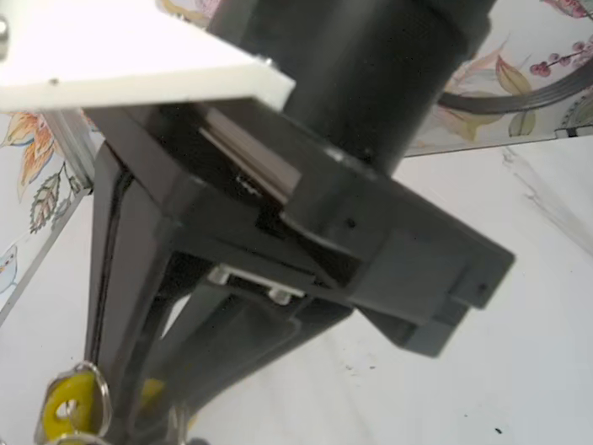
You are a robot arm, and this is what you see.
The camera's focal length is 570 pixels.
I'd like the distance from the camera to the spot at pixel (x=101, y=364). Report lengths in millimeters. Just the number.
141
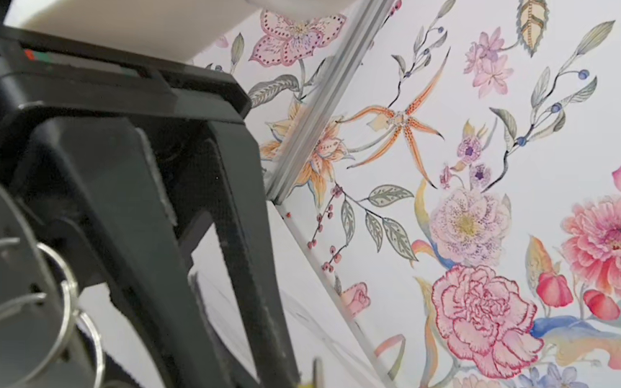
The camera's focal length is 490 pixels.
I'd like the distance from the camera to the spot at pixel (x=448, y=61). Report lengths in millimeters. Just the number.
744
